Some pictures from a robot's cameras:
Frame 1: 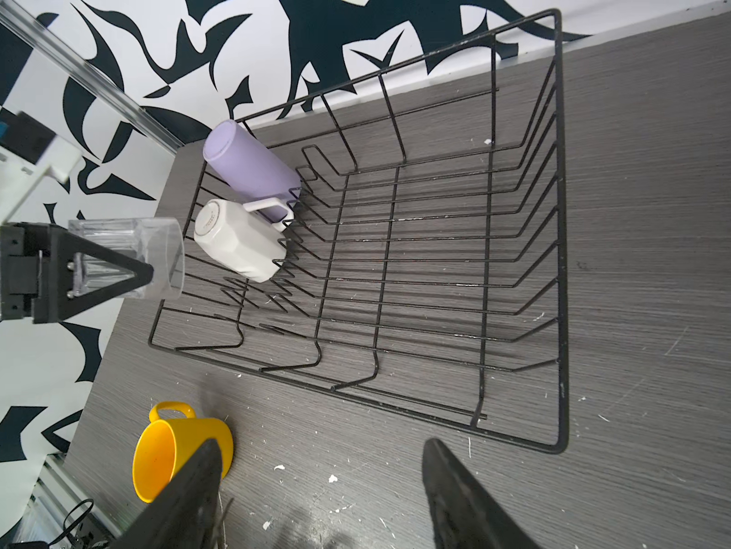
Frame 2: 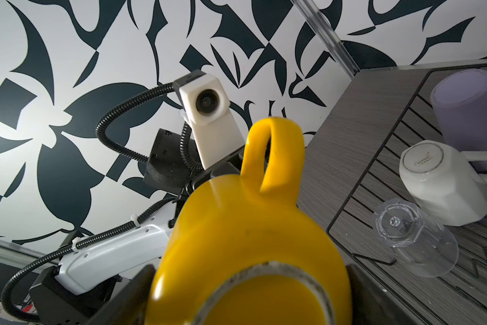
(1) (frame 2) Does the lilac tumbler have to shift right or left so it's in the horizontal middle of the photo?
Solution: Left.
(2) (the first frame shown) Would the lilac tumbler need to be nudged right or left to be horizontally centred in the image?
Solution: Right.
